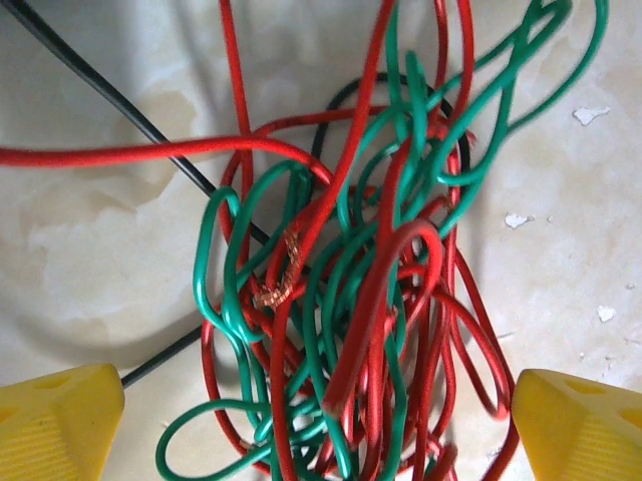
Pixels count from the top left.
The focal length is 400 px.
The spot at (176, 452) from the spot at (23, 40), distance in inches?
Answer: 5.1
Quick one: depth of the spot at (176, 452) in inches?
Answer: 4.7
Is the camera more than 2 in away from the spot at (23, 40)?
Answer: yes
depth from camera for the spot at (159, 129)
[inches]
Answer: 4.7
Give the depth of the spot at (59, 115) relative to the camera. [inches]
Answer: 4.4
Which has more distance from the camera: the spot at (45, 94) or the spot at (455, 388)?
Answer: spot at (455, 388)
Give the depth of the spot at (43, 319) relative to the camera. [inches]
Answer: 4.4
